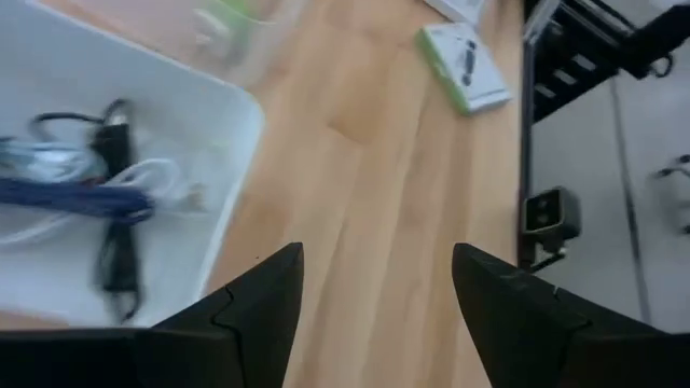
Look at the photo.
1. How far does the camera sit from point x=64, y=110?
22.9 centimetres
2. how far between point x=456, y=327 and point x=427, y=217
9.9 centimetres
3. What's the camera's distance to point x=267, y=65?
31.5 centimetres
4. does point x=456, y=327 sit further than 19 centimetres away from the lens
Yes
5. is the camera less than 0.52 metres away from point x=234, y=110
Yes
